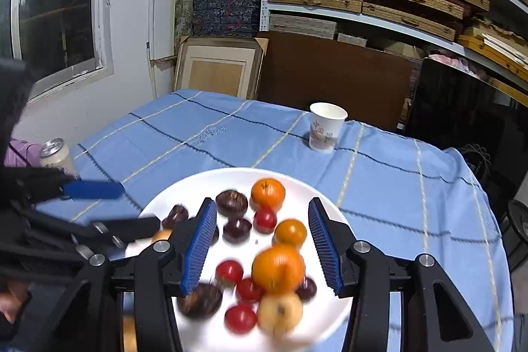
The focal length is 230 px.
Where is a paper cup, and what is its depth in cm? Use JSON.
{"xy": [326, 127], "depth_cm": 40.8}
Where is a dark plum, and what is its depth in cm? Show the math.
Position in the image: (237, 230)
Opposite edges: (223, 230), (250, 230)
Span in the image = 250 − 223 = 27 px
True span ≈ 3.1 cm
Depth = focal length × true span / span in the image = 230 × 3.1 / 27 = 26.4 cm
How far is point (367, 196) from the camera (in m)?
0.343
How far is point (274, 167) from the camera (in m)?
0.400
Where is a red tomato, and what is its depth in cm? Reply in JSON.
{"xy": [264, 220], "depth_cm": 26.2}
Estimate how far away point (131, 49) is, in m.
1.172
